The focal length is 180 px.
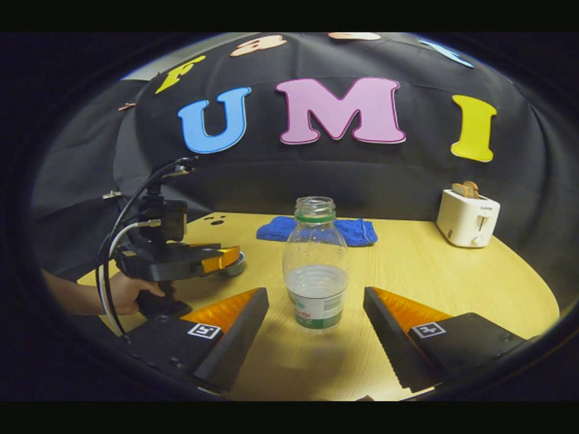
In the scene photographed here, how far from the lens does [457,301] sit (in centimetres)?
18.3

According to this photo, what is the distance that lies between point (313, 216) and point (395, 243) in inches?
15.77

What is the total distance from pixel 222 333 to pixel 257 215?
678 millimetres

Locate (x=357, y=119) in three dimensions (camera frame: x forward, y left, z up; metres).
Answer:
(0.435, -0.186, 0.336)

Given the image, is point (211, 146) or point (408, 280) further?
point (211, 146)

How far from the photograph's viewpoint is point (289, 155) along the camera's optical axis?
56.2cm

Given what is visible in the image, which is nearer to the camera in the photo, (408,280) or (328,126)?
(408,280)

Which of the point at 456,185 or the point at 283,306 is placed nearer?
the point at 283,306

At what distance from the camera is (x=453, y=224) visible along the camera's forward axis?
1.200 ft

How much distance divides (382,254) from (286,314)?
285 mm

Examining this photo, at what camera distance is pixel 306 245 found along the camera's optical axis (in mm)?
159

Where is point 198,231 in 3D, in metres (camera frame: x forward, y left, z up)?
(0.641, 0.360, -0.053)

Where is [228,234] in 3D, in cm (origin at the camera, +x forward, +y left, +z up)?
(59.3, 20.7, -6.2)

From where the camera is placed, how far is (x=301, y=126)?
1.619 feet

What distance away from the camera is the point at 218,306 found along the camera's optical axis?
10.8 centimetres

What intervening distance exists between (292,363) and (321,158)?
581 mm

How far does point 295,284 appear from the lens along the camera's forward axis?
0.552 ft

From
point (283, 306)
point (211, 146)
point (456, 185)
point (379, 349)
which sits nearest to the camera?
point (379, 349)

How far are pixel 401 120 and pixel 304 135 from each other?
31.3cm

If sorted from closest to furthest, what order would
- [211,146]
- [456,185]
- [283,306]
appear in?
[283,306]
[456,185]
[211,146]

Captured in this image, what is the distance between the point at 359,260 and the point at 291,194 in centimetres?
36.4

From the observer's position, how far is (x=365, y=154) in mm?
495

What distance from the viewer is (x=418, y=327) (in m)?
0.057
